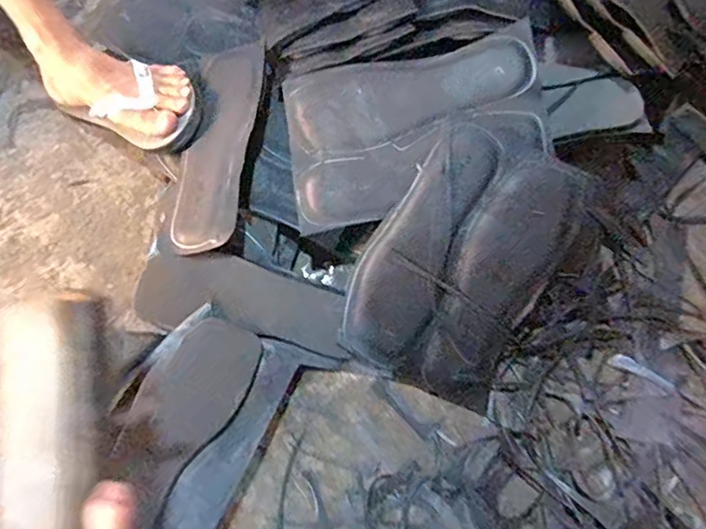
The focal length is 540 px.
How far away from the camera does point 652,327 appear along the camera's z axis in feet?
2.02

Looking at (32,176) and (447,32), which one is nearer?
(447,32)

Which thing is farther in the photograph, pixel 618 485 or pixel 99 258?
pixel 99 258

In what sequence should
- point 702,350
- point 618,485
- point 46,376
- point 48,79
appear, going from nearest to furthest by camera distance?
point 46,376 → point 618,485 → point 702,350 → point 48,79

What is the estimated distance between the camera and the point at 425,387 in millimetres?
598

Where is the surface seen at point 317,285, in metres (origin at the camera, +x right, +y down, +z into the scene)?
(-0.040, 0.024, 0.604)

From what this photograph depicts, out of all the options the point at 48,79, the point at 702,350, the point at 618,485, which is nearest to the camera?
the point at 618,485

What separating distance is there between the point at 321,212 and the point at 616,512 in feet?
1.39

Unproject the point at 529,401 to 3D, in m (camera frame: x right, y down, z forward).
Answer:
(0.193, 0.149, 0.587)

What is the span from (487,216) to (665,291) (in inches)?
9.59

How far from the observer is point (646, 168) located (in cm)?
65.0

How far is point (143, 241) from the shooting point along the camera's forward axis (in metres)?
0.66

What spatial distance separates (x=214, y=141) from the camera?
2.049ft

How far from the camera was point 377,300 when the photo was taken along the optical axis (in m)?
0.59

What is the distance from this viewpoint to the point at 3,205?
2.244 ft

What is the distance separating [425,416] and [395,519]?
10.9 centimetres

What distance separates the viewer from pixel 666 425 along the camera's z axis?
56.2 cm

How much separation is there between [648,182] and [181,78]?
0.58m

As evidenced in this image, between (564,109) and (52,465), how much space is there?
1.894ft

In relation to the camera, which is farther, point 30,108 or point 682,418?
point 30,108

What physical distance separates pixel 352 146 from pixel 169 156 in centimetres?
23.7

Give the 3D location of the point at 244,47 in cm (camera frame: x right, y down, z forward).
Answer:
(-13.0, -26.1, 64.6)

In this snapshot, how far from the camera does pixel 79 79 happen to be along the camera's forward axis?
2.094 ft
